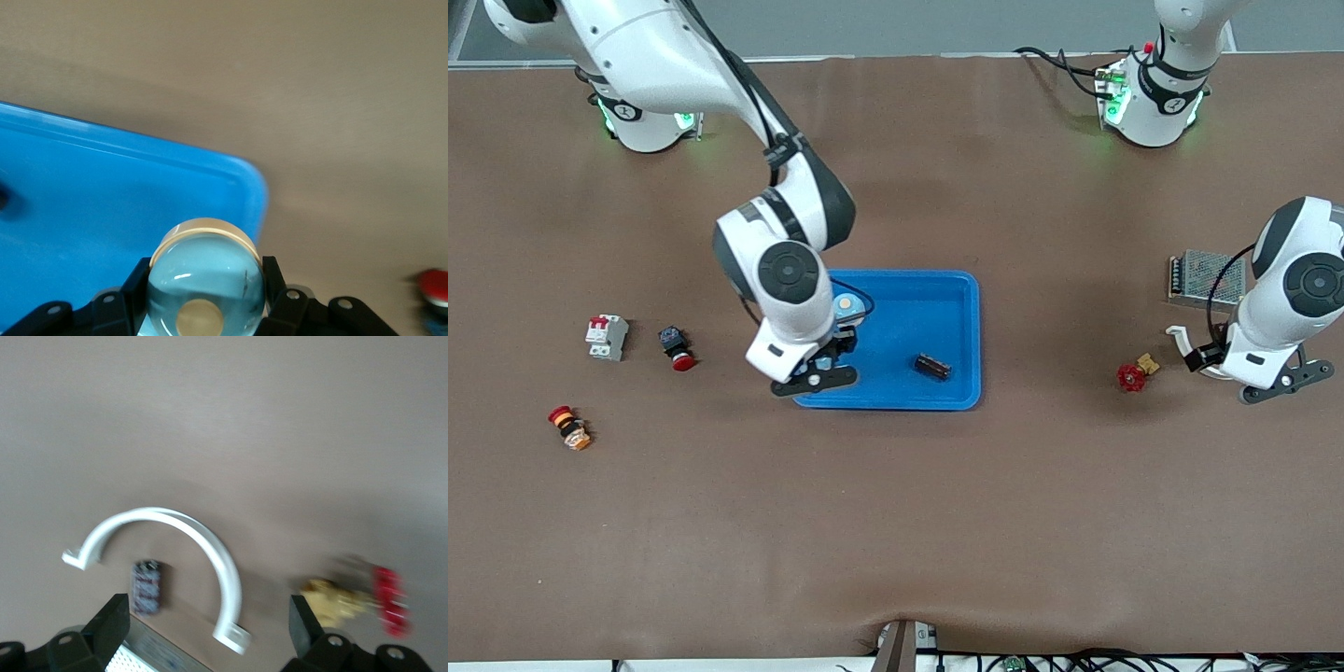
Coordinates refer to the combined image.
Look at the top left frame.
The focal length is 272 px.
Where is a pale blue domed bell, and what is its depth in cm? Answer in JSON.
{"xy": [207, 270], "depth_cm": 12.0}
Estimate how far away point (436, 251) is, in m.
0.277
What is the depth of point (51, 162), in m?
0.235
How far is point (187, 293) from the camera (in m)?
0.117
